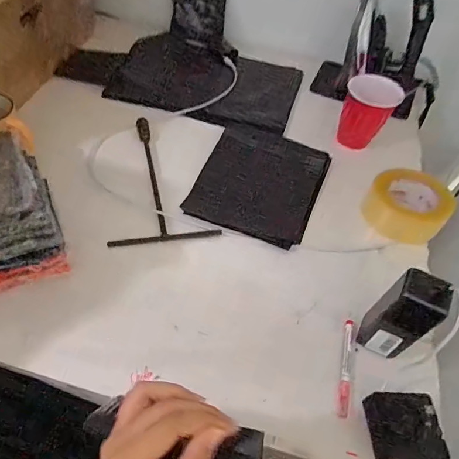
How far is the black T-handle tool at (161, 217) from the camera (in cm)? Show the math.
Edges: (143, 117), (143, 245)
Actual size across the view ≈ 22.7 cm
Size in the image = 245 - 117 = 128 px
Focal length ≈ 400 px
Distance from the camera = focal length × actual size / size in the image = 400 × 22.7 / 128 = 70.9 cm
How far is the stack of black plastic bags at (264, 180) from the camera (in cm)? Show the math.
Edges: (203, 166), (313, 206)
Actual size across the view ≈ 21.1 cm
Size in the image = √((313 - 203)² + (206 - 166)²) = 117 px
Distance from the camera = focal length × actual size / size in the image = 400 × 21.1 / 117 = 72.1 cm
